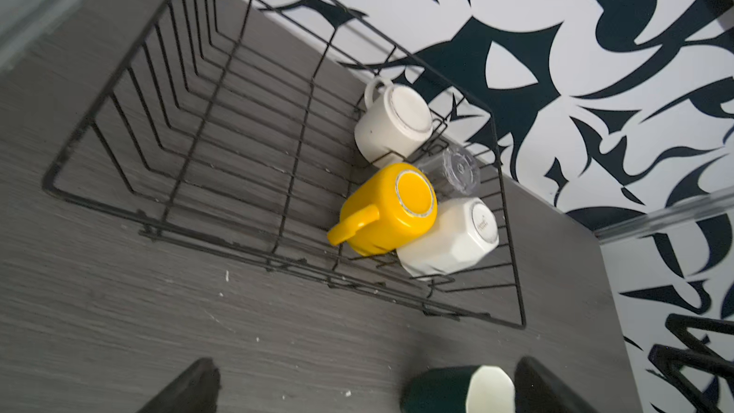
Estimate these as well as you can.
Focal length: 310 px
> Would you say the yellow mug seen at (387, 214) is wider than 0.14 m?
Nope.
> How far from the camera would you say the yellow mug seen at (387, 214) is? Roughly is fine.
Roughly 0.31 m.
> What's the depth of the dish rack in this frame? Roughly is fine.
The dish rack sits about 0.35 m away.
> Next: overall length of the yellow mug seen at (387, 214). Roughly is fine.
I make the yellow mug seen at (387, 214) about 0.11 m.
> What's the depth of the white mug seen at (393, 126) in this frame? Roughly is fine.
0.39 m from the camera.
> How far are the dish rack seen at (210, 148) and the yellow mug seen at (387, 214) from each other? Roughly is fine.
Estimated: 0.21 m.
